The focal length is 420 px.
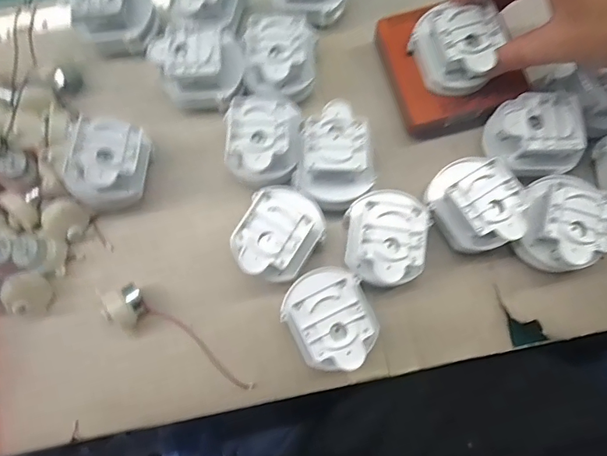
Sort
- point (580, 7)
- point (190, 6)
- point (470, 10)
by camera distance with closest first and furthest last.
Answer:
point (580, 7)
point (470, 10)
point (190, 6)

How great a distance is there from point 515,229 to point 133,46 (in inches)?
13.51

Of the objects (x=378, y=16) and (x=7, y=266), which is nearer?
(x=7, y=266)

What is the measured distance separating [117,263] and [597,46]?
366 millimetres

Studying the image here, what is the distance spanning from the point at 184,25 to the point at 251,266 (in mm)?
199

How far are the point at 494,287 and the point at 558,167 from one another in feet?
0.34

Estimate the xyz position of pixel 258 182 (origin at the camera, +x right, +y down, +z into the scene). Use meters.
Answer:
(-0.035, -0.035, 0.331)

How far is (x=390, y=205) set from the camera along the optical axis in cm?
29.8

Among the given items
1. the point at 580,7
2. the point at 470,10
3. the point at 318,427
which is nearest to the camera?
the point at 580,7

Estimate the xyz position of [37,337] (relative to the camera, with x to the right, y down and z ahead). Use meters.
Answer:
(-0.213, 0.088, 0.339)

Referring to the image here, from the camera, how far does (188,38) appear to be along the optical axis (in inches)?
12.99

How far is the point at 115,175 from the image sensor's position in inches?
12.07

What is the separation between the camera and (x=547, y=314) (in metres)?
0.32

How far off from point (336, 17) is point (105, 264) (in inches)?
11.80

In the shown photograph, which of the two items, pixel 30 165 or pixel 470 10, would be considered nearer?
pixel 470 10

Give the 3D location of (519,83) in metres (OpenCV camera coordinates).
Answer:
(0.174, -0.116, 0.339)

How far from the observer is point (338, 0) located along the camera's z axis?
359 mm

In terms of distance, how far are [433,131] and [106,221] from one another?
0.28m

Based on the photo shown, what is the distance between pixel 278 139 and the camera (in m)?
0.31

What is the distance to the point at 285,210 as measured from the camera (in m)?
0.30

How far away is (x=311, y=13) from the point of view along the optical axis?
357 millimetres

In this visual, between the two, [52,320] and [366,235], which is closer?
[366,235]

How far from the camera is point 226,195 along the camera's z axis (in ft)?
1.20
